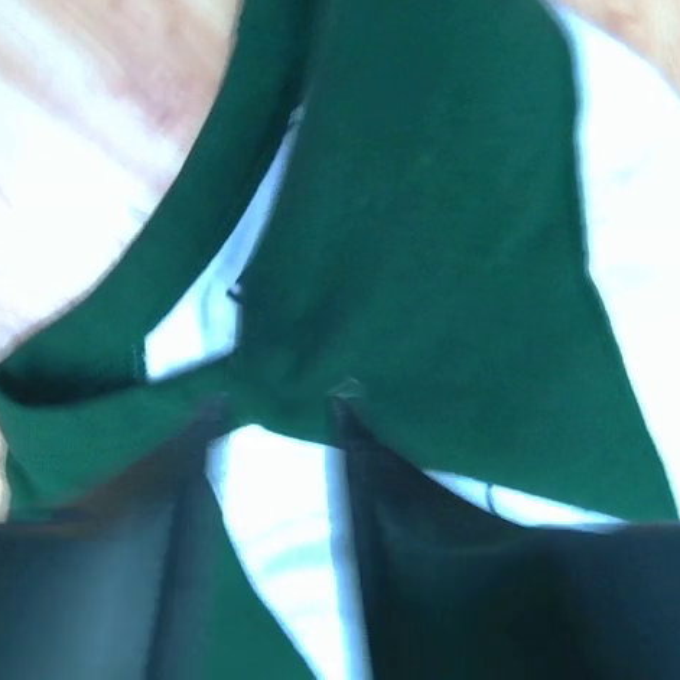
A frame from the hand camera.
how much further does the gripper need to advance to be level with the white fabric at pixel 656,175
A. 53 mm B. 82 mm
B. 82 mm
Should the hand be moved left or right to match up with the white fabric at pixel 656,175?
A. right B. left
A. right
